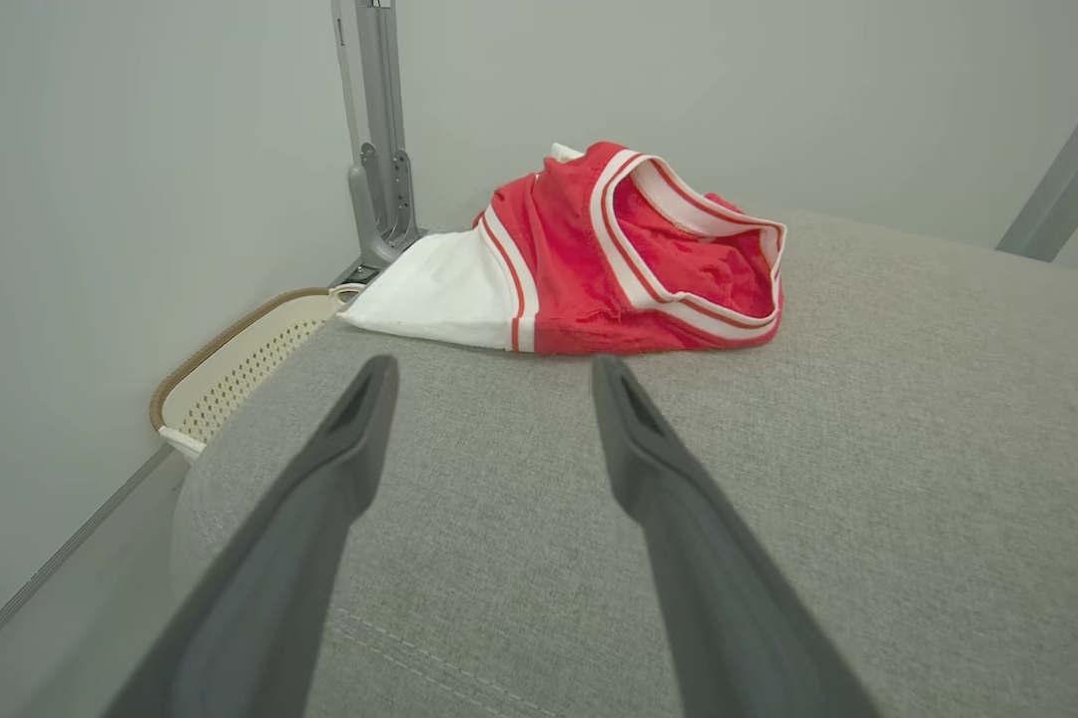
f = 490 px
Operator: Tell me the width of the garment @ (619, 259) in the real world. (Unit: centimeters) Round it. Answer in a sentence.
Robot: The span of the garment @ (619, 259) from edge to edge is 26 centimeters.
